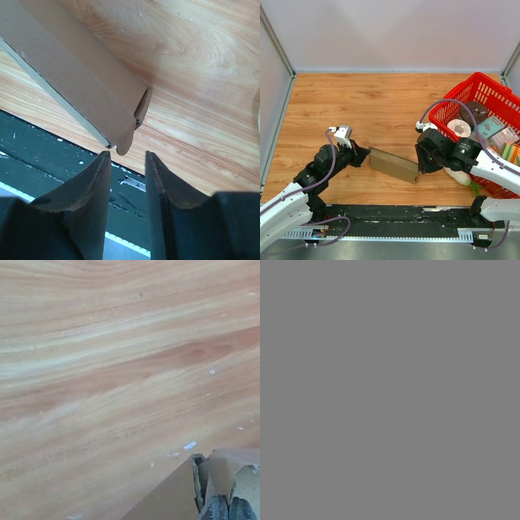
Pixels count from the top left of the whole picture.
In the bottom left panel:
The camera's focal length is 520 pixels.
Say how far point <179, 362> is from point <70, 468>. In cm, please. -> Just about 9.6 centimeters.
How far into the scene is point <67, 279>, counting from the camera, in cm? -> It's about 32.2 centimeters away.
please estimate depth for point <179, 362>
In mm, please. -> About 323 millimeters.
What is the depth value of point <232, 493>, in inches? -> Close to 5.8 inches.
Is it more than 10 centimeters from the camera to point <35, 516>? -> Yes
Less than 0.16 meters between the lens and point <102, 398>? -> No
